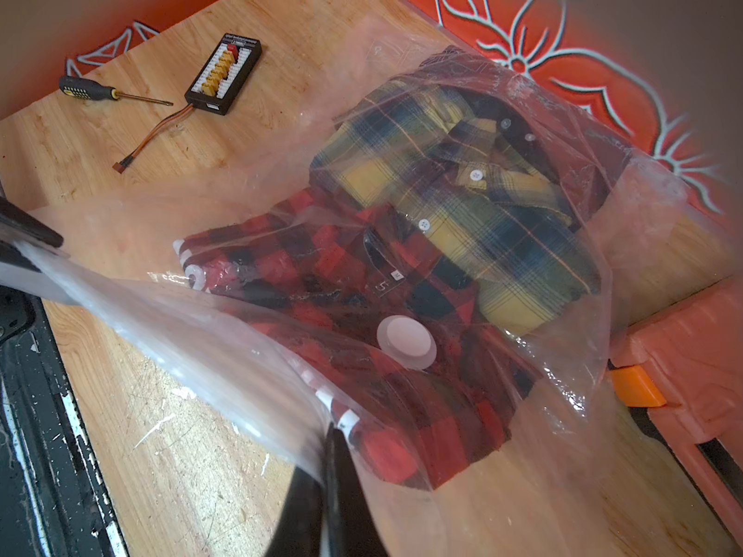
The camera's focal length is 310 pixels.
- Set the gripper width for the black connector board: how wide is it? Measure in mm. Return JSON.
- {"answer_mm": 73}
